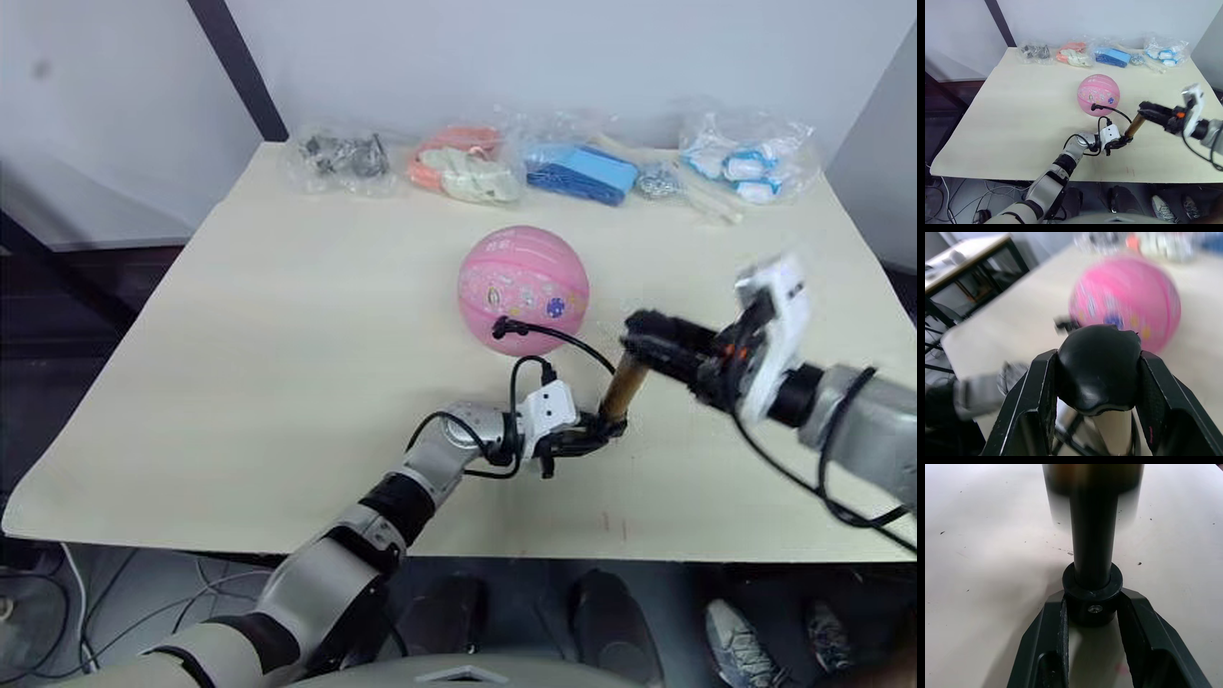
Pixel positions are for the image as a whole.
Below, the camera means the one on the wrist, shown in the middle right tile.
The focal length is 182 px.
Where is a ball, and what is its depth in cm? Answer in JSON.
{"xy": [1125, 302], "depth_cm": 24.2}
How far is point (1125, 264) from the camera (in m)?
0.264
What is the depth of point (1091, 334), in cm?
8.9
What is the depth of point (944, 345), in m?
0.648
